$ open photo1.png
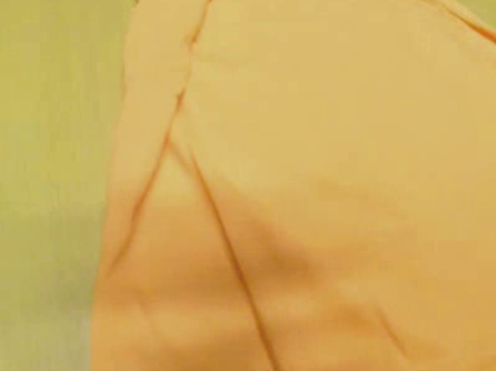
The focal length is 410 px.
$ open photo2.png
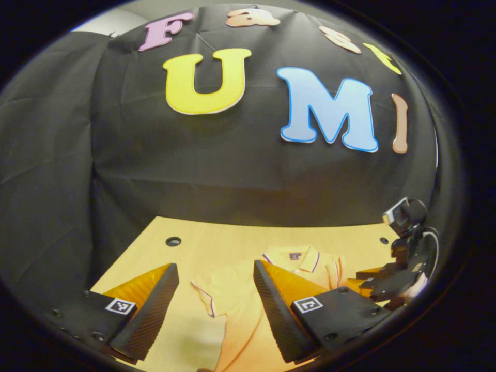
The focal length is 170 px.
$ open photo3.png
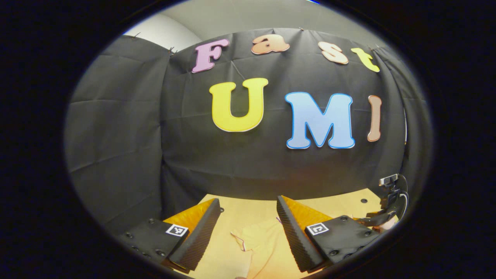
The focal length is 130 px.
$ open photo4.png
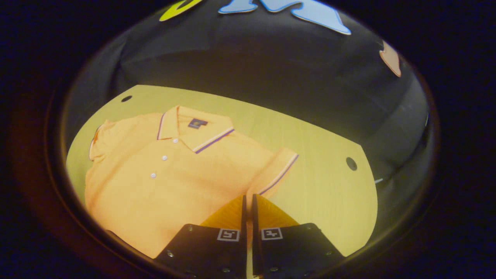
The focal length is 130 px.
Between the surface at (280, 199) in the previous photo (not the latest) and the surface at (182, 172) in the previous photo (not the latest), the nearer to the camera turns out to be the surface at (280, 199) in the previous photo (not the latest).
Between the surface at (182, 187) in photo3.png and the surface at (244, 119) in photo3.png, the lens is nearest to the surface at (244, 119) in photo3.png.
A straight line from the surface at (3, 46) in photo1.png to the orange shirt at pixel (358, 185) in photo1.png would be 270 mm long.
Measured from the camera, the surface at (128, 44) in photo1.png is 225 mm away.
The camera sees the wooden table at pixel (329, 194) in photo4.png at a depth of 208 mm.
